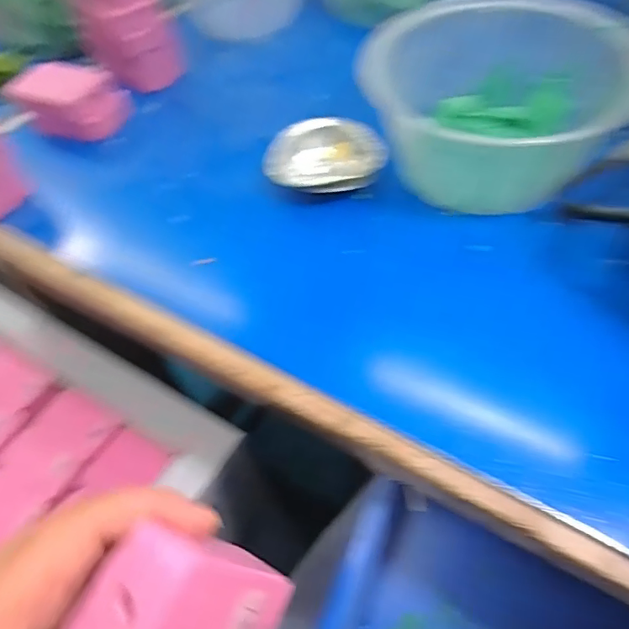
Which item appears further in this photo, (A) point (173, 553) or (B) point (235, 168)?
(B) point (235, 168)

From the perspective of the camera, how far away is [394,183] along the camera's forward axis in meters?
0.356

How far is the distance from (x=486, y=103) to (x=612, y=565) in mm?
311

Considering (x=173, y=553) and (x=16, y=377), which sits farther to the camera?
(x=16, y=377)

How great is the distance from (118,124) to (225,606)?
1.286ft

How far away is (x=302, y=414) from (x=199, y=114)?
296 millimetres

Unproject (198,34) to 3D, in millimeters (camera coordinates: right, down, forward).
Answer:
(-112, -270, 494)

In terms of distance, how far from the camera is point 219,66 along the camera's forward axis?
475 millimetres

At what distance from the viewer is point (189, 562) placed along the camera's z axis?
15.2cm

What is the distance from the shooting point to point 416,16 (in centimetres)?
34.2

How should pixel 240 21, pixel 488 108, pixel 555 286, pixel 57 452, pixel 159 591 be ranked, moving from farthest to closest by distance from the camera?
pixel 240 21
pixel 57 452
pixel 488 108
pixel 555 286
pixel 159 591

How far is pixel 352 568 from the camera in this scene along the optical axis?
284mm

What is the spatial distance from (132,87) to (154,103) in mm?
26

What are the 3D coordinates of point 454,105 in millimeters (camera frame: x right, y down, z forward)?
(105, -156, 373)

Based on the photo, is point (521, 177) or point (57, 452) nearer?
point (521, 177)

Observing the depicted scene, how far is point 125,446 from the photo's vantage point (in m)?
0.454

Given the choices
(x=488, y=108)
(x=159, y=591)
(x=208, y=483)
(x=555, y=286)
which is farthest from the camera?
(x=208, y=483)

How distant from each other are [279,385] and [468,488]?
0.114 metres

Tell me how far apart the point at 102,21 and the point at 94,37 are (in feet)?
0.115

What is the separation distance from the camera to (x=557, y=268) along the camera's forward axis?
1.040ft

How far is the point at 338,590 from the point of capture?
0.279 m

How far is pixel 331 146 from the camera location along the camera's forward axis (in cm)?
36.5

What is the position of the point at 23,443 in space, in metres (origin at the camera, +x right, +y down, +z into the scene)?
(-0.265, 0.119, 0.465)
